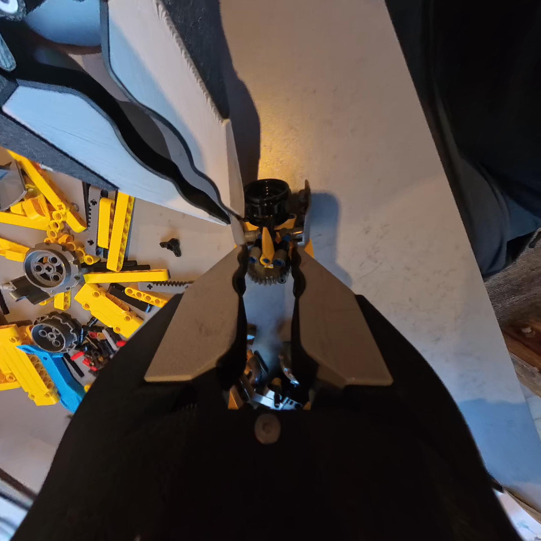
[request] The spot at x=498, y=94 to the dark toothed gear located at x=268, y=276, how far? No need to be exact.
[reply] about 25 cm
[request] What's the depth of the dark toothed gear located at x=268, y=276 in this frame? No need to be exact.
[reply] about 14 cm
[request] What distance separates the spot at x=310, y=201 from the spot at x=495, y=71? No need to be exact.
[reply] about 20 cm
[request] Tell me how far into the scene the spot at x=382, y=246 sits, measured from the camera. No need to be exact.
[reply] about 18 cm
